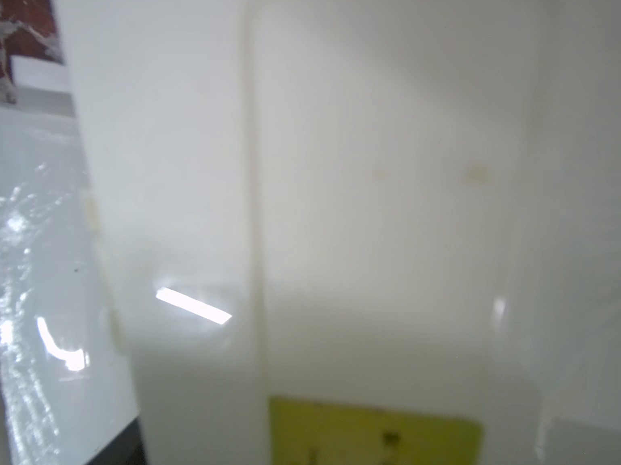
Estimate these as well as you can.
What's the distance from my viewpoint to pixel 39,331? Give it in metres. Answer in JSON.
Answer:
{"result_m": 0.103}
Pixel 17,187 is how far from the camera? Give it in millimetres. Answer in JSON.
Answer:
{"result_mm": 92}
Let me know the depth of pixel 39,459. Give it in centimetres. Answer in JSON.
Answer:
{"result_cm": 11.7}
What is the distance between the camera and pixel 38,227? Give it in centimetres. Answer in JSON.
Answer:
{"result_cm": 9.5}
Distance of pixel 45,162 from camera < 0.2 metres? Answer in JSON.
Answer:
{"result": true}
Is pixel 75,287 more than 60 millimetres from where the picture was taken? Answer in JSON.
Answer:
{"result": true}
